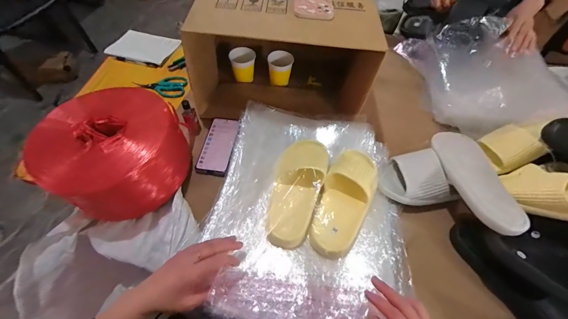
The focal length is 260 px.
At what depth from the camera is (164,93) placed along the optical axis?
2.558 feet

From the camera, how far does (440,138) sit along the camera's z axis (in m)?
0.628

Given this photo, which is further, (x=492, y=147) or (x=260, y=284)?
(x=492, y=147)

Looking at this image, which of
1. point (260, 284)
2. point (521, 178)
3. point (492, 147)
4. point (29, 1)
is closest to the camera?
point (260, 284)

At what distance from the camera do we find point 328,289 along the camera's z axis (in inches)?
17.63

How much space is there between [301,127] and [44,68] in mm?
1861

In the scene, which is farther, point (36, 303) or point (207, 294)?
point (36, 303)

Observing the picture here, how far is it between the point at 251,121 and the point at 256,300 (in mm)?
362

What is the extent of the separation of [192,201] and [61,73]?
5.970 ft

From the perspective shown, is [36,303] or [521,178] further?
[521,178]

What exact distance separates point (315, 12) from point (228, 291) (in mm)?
568

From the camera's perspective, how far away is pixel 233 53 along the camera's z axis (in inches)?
28.28

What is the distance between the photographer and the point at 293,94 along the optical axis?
785 mm

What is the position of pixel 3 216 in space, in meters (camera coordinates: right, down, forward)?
(-1.248, 0.255, 1.171)

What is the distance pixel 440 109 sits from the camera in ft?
2.440

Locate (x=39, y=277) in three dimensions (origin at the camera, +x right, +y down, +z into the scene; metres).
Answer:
(-0.478, 0.231, 0.515)

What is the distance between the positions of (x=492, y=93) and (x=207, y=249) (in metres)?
0.811

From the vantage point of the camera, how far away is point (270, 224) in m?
0.485

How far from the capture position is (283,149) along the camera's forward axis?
1.967 feet

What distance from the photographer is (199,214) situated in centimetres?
56.7

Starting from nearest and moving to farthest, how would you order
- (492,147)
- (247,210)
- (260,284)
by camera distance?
(260,284), (247,210), (492,147)

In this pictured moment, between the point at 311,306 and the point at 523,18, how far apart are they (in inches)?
37.06

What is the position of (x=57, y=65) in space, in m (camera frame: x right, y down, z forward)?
(-1.389, -0.579, 1.613)
